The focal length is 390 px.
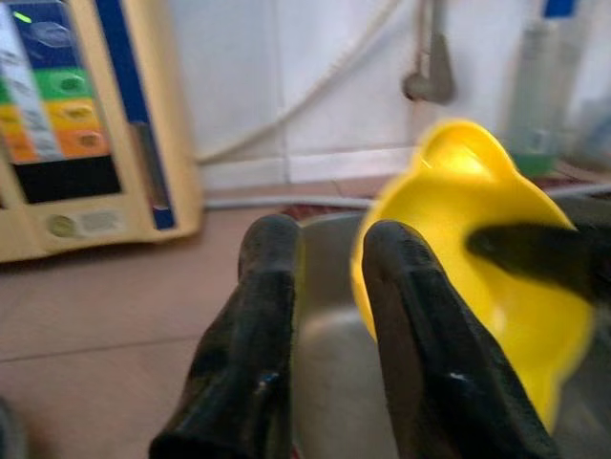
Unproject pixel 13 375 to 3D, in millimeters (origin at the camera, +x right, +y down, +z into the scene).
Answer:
(-177, 87, 232)

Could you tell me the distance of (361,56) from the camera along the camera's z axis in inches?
17.73

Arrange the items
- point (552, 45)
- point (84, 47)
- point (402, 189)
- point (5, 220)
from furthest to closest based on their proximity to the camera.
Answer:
point (552, 45), point (5, 220), point (84, 47), point (402, 189)

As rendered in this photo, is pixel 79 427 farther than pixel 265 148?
No

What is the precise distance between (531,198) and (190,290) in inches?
9.45

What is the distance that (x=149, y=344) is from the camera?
25.0 centimetres

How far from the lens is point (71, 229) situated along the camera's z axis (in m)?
0.307

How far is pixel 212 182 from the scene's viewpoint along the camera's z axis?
48.2cm

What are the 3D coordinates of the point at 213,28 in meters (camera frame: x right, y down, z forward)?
(-0.102, -0.219, 0.417)

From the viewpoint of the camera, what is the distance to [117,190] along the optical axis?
0.302m

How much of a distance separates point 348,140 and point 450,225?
293mm

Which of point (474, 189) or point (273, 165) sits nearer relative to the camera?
point (474, 189)

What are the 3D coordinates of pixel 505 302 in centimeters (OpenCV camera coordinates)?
(11.4, 4.2, 22.0)

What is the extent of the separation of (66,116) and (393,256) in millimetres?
282

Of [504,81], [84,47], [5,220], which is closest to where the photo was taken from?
[84,47]

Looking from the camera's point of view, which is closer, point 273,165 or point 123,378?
point 123,378

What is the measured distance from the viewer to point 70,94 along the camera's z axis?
0.879ft

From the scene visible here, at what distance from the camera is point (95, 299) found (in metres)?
0.294

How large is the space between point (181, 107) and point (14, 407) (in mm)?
246

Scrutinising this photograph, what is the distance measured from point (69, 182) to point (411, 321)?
305 mm

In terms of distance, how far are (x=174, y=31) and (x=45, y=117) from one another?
19.9cm

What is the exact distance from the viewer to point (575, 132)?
1.664ft

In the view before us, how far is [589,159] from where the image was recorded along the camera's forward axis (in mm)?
489
